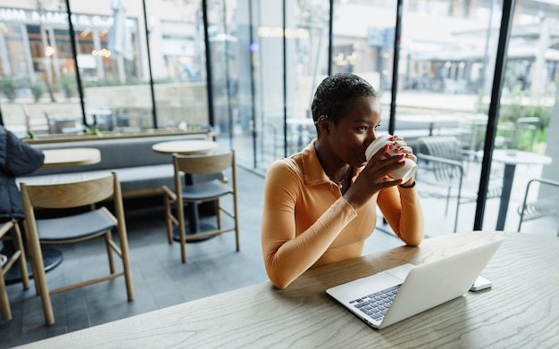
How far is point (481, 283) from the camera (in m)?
0.933
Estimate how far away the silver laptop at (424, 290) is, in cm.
78.3
